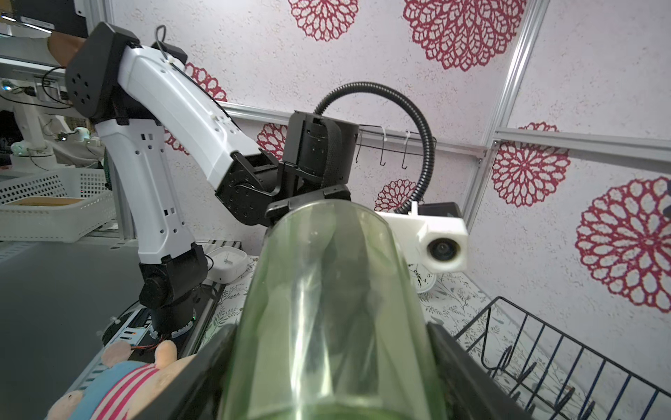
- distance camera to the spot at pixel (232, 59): 0.572 meters
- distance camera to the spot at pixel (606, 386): 0.429 meters
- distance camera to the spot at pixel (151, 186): 0.329 meters
